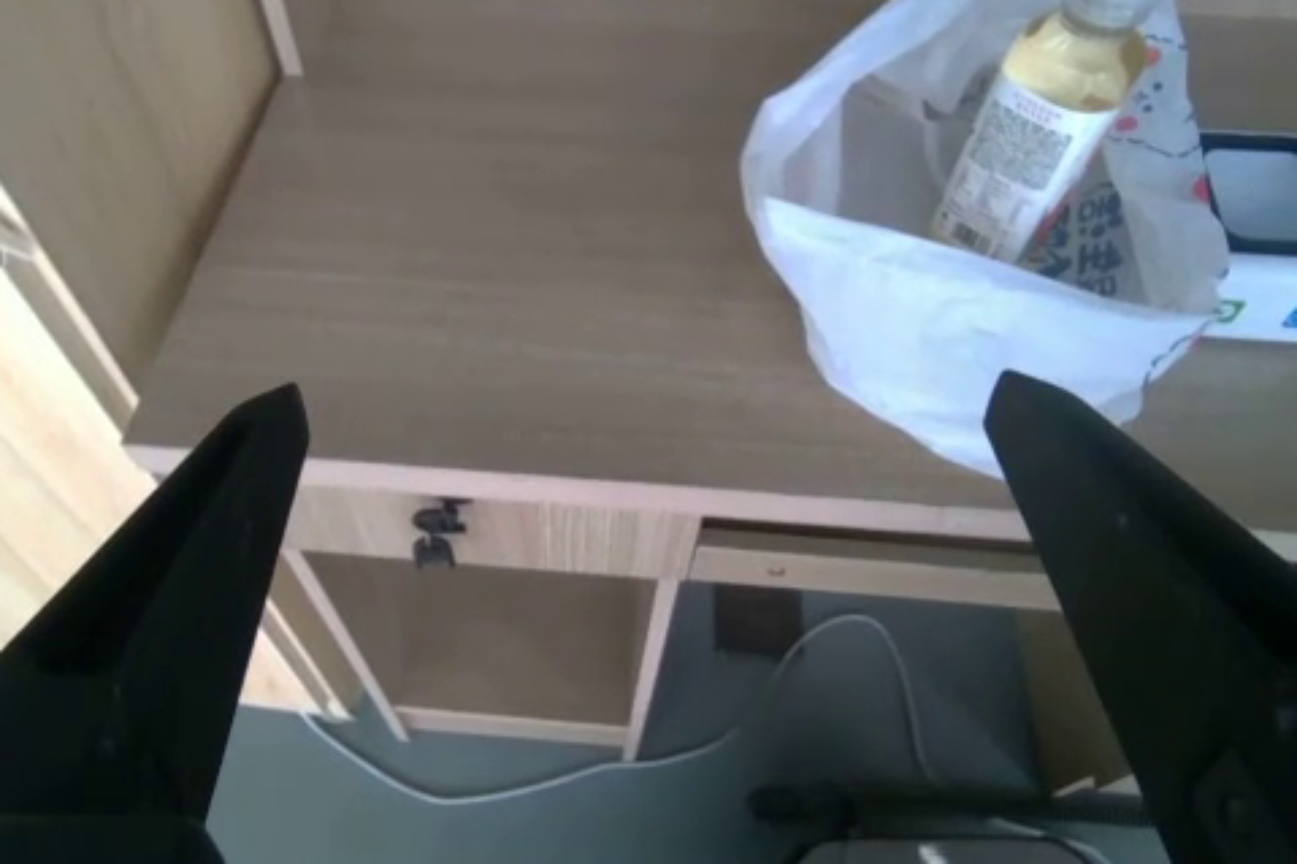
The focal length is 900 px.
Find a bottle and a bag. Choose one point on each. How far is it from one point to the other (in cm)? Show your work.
Bottle: pixel (1076, 60), depth ≈ 44.1 cm
Bag: pixel (930, 318), depth ≈ 42.2 cm
Gap in the image plane ≈ 15.6 cm
Depth gap = 44.1 - 42.2 = 1.9 cm
Straight-line distance = sqrt(gap in the image plane^2 + depth gap^2) = sqrt(15.6^2 + 1.9^2) = 15.7 cm
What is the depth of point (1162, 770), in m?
0.093
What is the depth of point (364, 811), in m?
1.058
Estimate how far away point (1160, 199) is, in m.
0.492
